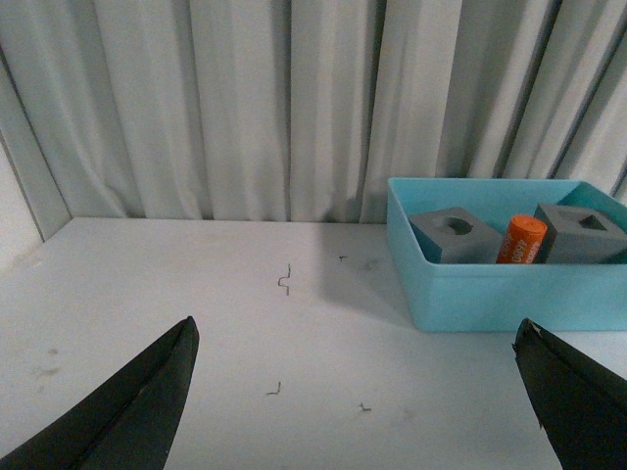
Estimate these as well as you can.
- What's the depth to the point at (608, 157)?
a: 114 cm
b: 33 cm
c: 62 cm
- c
- What's the depth to the point at (302, 259)?
a: 120 cm
b: 59 cm
- b
- What's the depth to the point at (87, 358)?
a: 14 cm
b: 8 cm
c: 43 cm
d: 25 cm
- c
- What's the depth to the point at (447, 128)?
a: 287 cm
b: 60 cm
c: 131 cm
d: 27 cm
- b
- What's the depth to the point at (334, 284)?
a: 34 cm
b: 54 cm
- b
